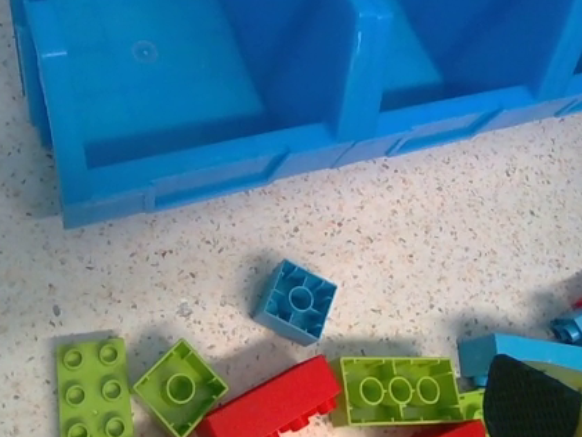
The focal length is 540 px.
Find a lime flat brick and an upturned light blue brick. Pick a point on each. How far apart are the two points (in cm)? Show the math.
Lime flat brick: at (91, 411), depth: about 23.9 cm
Upturned light blue brick: at (296, 300), depth: about 28.2 cm
Difference across the image: about 10.5 cm
Depth difference = 28.2 - 23.9 = 4.3 cm
Straight-line distance = sqrt(difference across the image^2 + depth difference^2) = sqrt(10.5^2 + 4.3^2) = 11.3 cm
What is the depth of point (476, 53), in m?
0.375
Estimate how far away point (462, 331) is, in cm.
31.5
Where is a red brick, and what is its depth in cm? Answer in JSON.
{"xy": [271, 407], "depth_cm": 23.8}
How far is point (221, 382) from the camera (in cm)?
24.5
